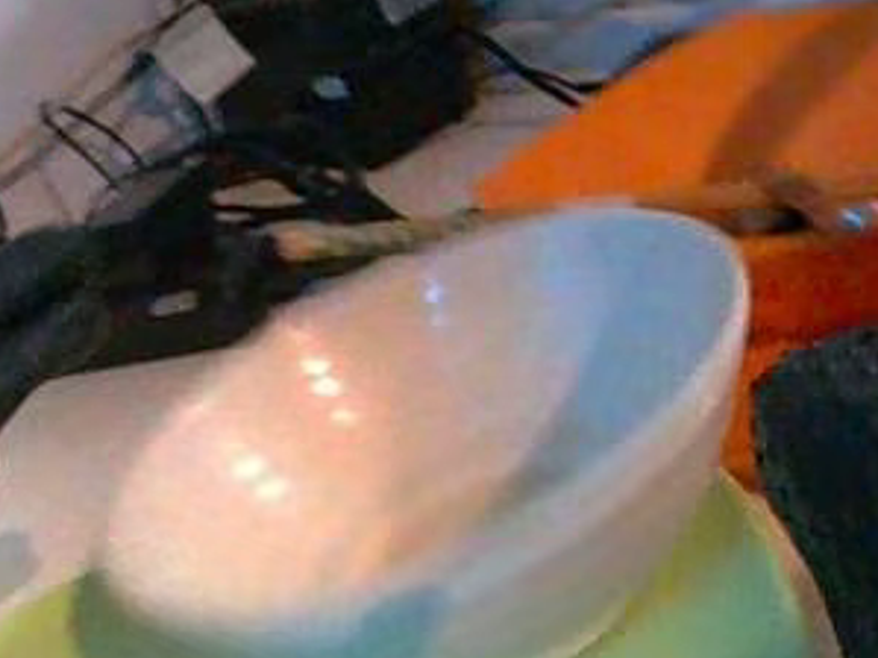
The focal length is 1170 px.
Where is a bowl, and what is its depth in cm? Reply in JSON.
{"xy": [424, 486], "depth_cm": 30.7}
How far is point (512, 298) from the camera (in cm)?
30.3
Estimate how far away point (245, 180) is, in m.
0.664
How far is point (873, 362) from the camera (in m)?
0.090
